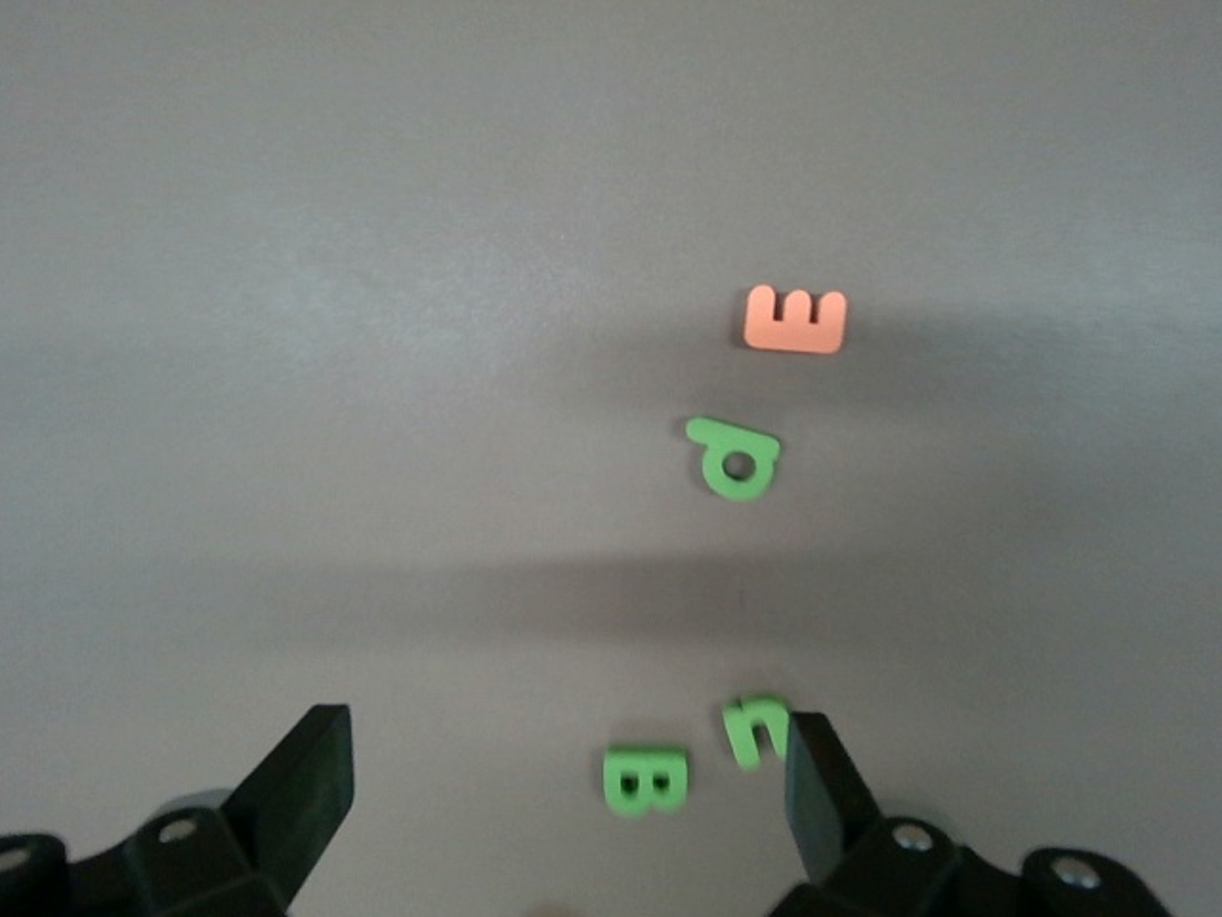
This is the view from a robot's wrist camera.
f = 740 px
width across the small green letter at x=642, y=778:
1.2 in.
viewer distance to the small green letter at x=642, y=778:
10.9 in.
